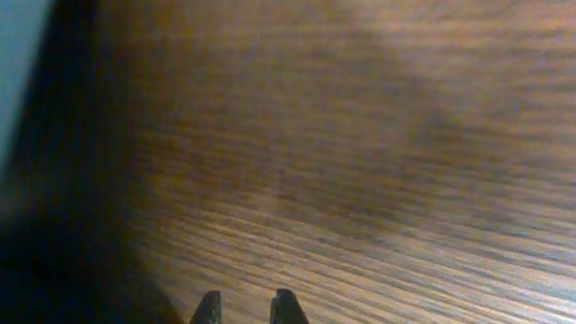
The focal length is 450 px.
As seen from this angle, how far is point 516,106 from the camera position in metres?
0.09

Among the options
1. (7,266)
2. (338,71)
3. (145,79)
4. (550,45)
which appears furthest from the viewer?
(7,266)

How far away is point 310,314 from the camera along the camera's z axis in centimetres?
12.6

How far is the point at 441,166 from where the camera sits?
99mm

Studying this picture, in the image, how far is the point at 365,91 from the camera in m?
0.10

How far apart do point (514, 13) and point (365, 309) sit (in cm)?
7.5

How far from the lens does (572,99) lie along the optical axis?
3.31 inches

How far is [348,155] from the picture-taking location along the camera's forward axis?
0.358 ft

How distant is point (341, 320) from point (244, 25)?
8.1 cm

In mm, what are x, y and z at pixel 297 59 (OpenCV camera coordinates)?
(2, -25, 110)

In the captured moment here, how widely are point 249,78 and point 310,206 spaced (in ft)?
0.12

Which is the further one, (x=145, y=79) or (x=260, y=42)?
(x=145, y=79)

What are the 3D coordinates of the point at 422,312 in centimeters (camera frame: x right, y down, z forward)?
(3.1, 3.5, 10.9)

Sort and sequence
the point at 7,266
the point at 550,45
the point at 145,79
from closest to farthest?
the point at 550,45
the point at 145,79
the point at 7,266

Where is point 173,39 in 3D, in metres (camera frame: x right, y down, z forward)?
(-0.034, -0.036, 0.130)

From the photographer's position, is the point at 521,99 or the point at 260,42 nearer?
the point at 521,99

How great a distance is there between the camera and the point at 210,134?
130mm

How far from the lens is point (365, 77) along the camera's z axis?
0.10m

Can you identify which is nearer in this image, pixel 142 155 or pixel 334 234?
pixel 334 234

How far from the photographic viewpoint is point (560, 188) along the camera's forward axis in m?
0.09

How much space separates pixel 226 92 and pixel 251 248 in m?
0.05

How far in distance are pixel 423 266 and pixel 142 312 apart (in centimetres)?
11.0

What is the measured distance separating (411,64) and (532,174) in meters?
0.03
